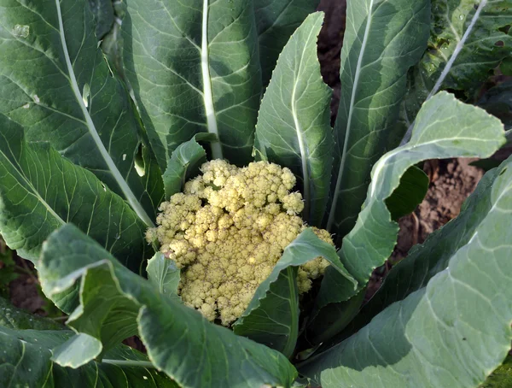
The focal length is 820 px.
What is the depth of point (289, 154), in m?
0.758
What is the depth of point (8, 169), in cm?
65.7
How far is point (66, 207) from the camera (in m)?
0.701
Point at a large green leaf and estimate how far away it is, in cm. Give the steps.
Pixel: (425, 143)
Endpoints: (317, 319), (469, 105)
Size in the image = √((469 - 317)² + (319 - 105)²) = 262 px
True size ≈ 19.3 cm
Distance = focal length × true size / size in the image = 820 × 19.3 / 262 = 60.4 cm
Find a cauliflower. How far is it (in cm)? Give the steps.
Pixel: (233, 235)
Endpoints: (182, 298), (286, 168)
Size in the image = √((286 - 182)² + (298 - 168)²) = 166 px
True size ≈ 14.9 cm
Distance = focal length × true size / size in the image = 820 × 14.9 / 166 = 73.6 cm
